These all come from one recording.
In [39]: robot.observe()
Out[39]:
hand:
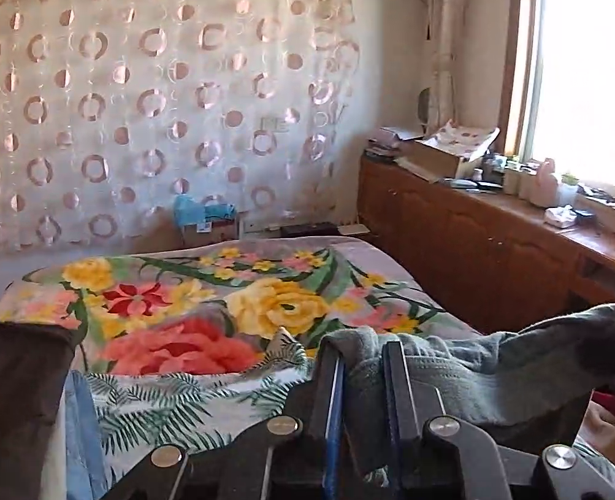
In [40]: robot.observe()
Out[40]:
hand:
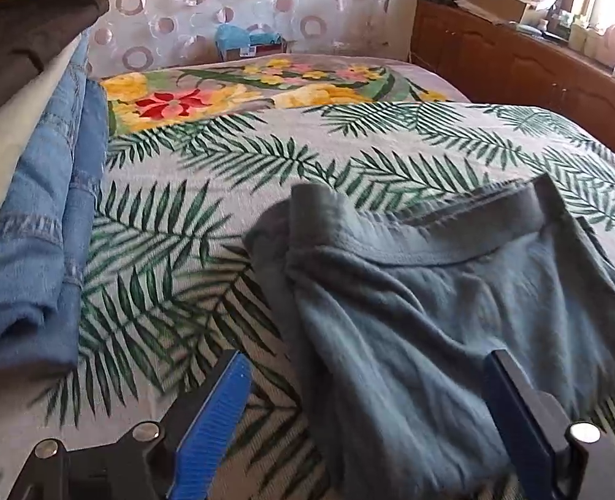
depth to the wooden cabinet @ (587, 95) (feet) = 3
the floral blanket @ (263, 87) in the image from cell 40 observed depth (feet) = 3
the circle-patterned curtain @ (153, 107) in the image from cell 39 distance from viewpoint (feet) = 5
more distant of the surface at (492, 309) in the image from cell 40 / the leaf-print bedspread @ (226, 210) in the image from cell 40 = leaf-print bedspread @ (226, 210) in the image from cell 40
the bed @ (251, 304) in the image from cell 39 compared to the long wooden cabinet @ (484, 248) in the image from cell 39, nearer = bed
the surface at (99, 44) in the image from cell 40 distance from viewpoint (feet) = 5
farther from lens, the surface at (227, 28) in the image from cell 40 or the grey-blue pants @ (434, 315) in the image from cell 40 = surface at (227, 28) in the image from cell 40
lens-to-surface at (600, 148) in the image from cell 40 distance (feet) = 1
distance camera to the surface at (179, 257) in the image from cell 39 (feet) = 4
